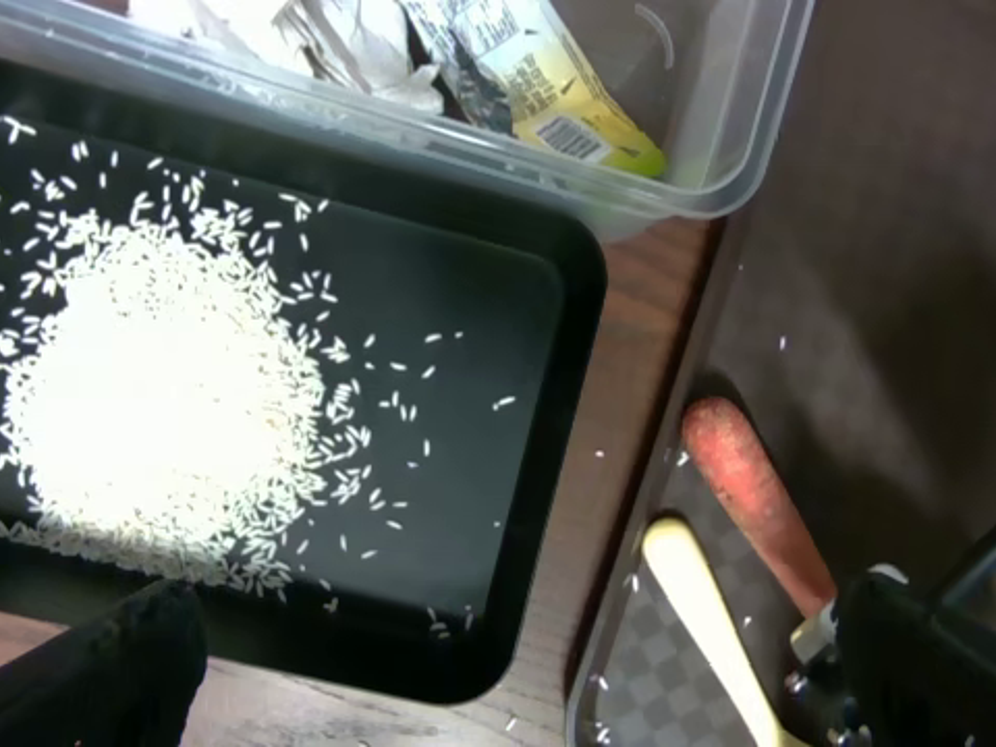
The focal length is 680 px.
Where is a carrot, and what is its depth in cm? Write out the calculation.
Pixel: (721, 436)
Edges: (734, 521), (784, 491)
Span in the image = sqrt((784 - 734)^2 + (521 - 491)^2) = 58 px
True span ≈ 2.4 cm
Depth = focal length * true span / span in the image = 680 * 2.4 / 58 = 28.1 cm
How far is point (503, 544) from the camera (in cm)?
28.4
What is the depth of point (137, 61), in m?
0.195
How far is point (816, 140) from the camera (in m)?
0.301
